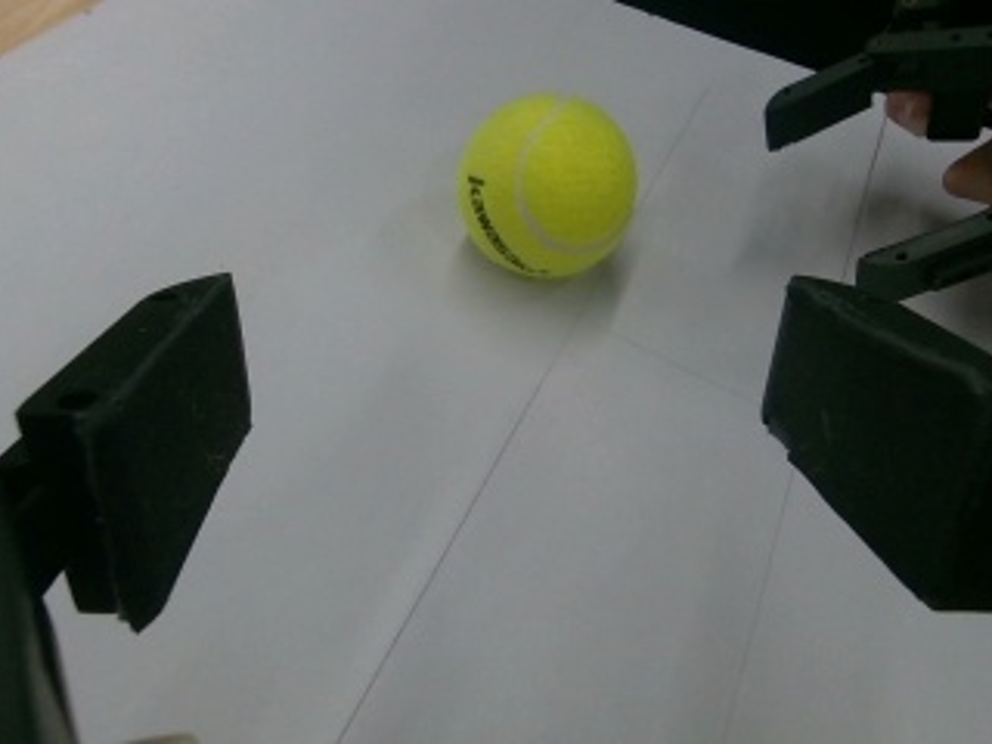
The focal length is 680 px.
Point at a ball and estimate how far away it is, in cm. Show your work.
Position in the image: (547, 187)
Endpoints: (547, 94), (547, 277)
Span in pixels = 277 − 94 = 183 px
True span ≈ 6.3 cm
Depth = focal length × true span ÷ span in pixels = 680 × 6.3 ÷ 183 = 23.4 cm
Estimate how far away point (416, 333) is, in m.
0.251
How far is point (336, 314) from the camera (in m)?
0.251
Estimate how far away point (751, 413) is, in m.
0.248
